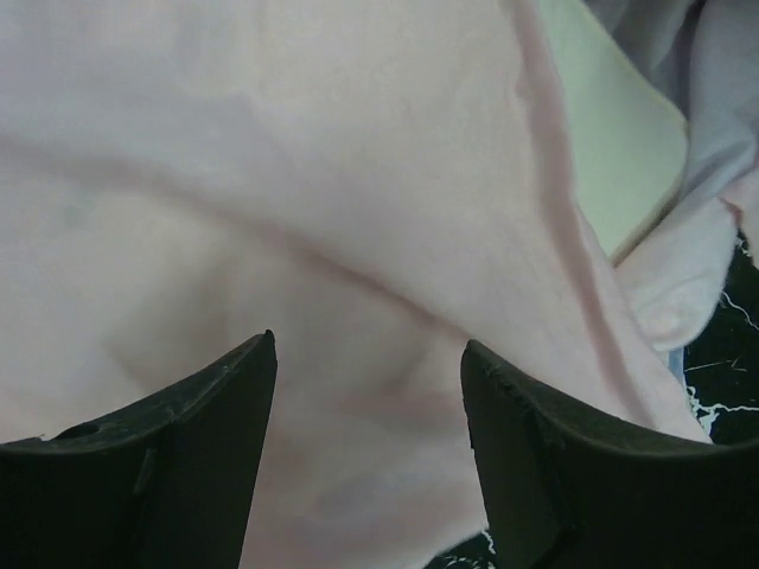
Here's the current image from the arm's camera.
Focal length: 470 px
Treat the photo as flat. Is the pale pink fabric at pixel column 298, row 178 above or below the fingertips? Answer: above
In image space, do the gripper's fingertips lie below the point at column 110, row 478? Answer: no
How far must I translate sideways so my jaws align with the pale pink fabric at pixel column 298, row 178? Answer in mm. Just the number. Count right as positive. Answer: -22
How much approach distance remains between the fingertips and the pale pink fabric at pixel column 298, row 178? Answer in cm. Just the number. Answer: 4.4
